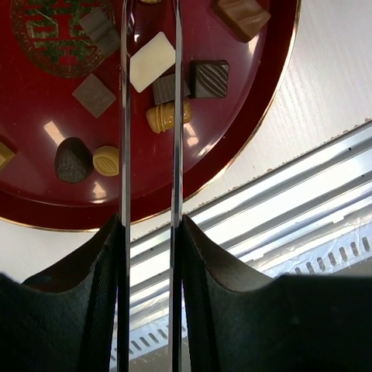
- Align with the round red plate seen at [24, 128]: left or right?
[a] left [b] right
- a
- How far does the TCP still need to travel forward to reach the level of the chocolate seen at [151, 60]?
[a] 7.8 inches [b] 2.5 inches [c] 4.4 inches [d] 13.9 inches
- c
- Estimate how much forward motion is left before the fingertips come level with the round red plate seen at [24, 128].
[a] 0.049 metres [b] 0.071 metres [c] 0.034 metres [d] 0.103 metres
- d
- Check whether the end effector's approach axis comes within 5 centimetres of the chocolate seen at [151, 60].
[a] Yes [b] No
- a
